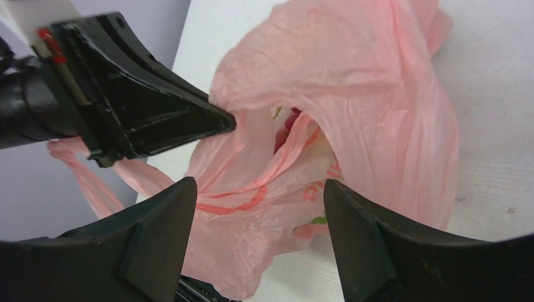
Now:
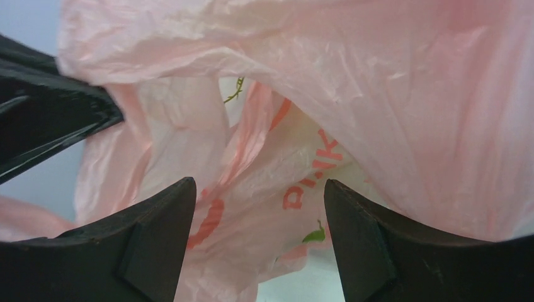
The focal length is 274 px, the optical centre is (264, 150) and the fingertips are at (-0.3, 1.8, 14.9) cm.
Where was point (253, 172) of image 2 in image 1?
[288, 172]
